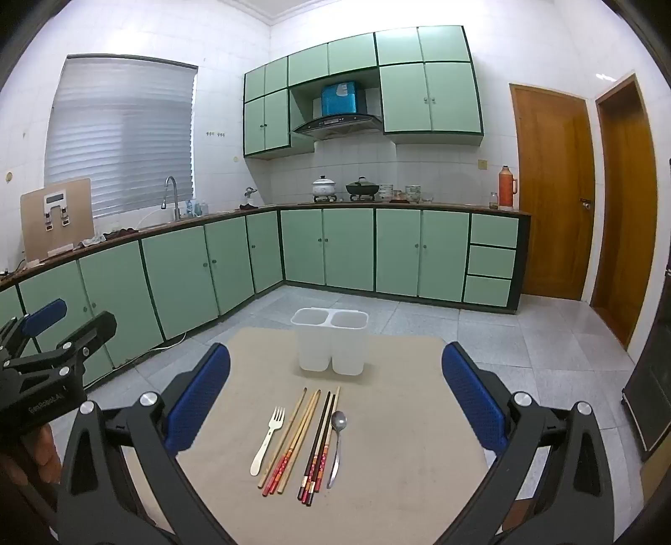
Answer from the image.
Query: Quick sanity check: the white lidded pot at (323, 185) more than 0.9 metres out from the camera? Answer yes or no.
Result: Yes
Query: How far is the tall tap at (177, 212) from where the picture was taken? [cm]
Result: 177.5 centimetres
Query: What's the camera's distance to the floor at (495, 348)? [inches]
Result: 52.0 inches
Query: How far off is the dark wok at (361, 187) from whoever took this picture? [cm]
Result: 213.9 centimetres
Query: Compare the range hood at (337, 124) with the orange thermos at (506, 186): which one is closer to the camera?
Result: The orange thermos
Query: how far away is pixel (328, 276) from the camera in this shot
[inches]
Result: 91.5 inches
